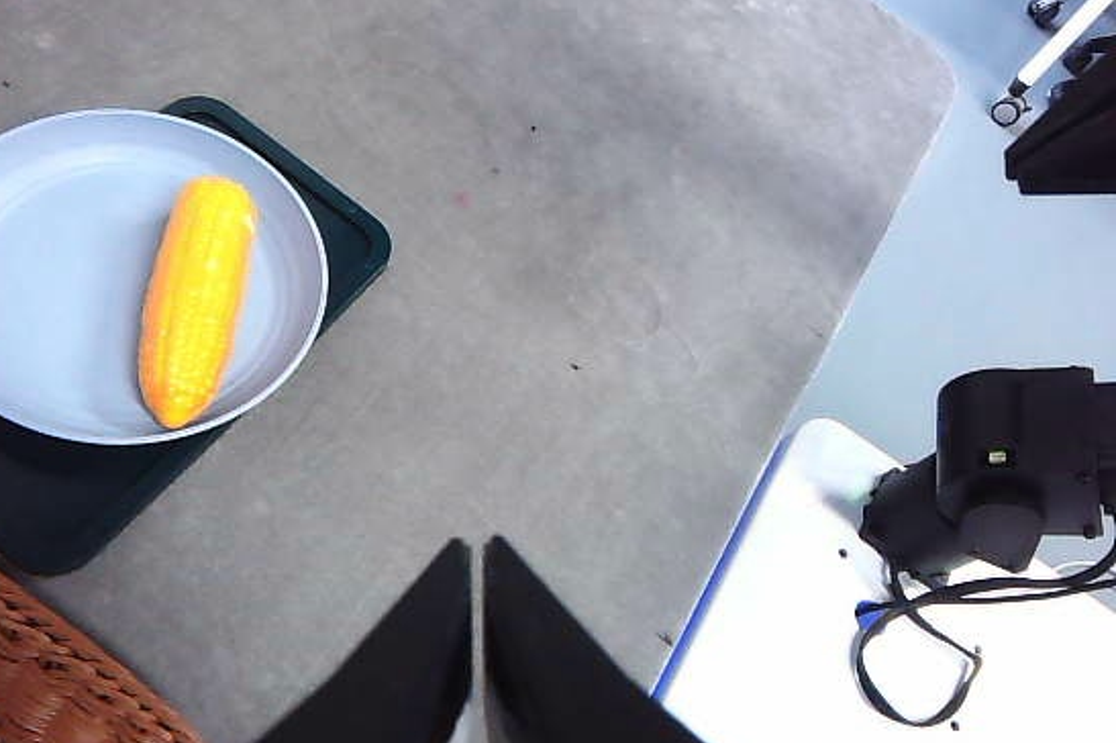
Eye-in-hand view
- Confirm or deny: the yellow-orange corn located at (194, 303) is wider than 0.1 m. Write 1 for yes and 0 for no.
= 0
- Hey, which is nearer the camera, the flat black tray located at (37, 503) or the light-blue plate located at (25, 229)?
= flat black tray
- How distant is the flat black tray located at (37, 503) from the light-blue plate located at (25, 229)? I need it in metres. Digits only.
= 0.158
- Checking: how far is the yellow-orange corn located at (194, 303) from my camera right now? I need it in metres. Digits only.
= 0.470
